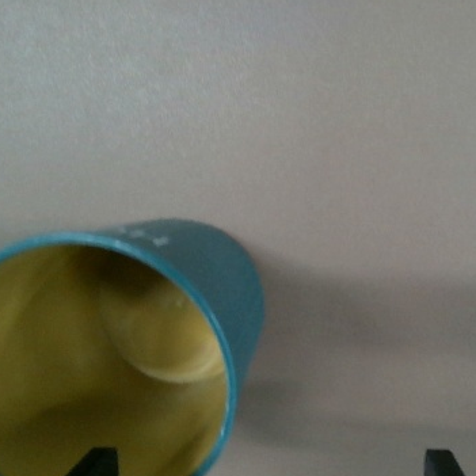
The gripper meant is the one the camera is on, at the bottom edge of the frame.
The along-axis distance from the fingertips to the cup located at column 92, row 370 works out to 2in.
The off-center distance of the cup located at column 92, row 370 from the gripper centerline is 3in to the left.
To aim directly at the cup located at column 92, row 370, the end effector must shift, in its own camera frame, up.
